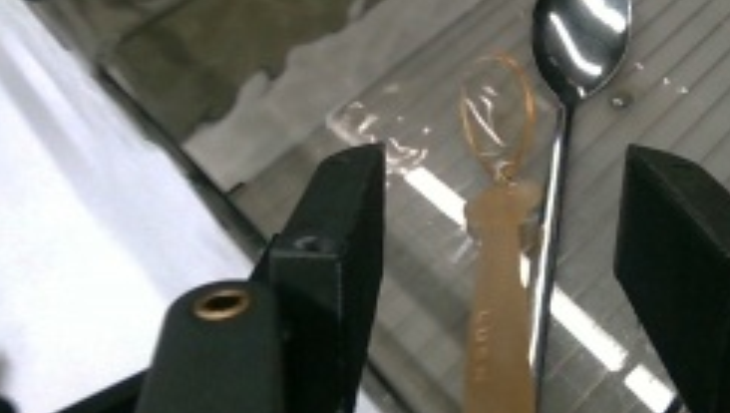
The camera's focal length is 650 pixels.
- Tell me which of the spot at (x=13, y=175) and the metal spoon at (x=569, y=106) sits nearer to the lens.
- the metal spoon at (x=569, y=106)
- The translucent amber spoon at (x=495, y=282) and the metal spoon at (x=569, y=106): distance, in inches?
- 2.7 inches
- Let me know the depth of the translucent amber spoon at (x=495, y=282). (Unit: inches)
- 7.8 inches
